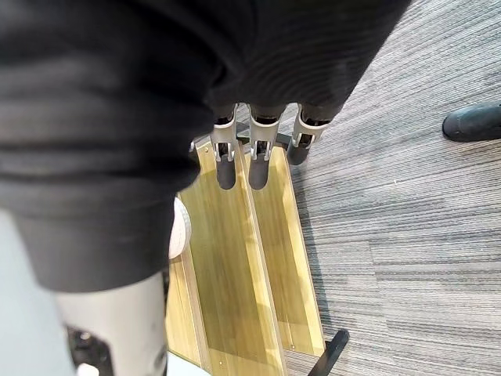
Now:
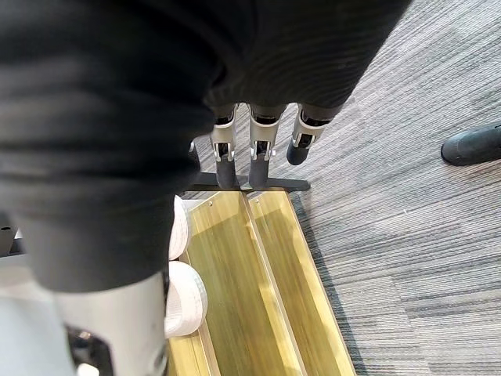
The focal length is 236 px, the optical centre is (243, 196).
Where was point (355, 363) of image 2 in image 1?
[321, 313]
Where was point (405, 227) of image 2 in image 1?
[391, 197]
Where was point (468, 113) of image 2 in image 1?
[478, 87]
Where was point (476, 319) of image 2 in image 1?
[437, 288]
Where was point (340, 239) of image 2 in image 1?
[329, 202]
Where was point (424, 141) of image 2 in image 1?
[429, 112]
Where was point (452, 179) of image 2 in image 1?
[446, 154]
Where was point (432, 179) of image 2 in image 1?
[428, 152]
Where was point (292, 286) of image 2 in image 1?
[275, 239]
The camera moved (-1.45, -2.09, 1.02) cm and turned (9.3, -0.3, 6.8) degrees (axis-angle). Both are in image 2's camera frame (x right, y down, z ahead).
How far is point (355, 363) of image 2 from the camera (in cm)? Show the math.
In image 1: (321, 313)
Lens distortion: small
Without the rotation = (321, 313) rotated by (-9.3, 0.3, -6.8) degrees = (347, 354)
Parallax in y = 354 - 363 = -9 px, too small to triangulate
Depth by eye ≈ 60.6 cm
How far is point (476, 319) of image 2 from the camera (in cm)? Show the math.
In image 1: (437, 288)
Lens distortion: too large to triangulate
Depth by eye ≈ 45.3 cm
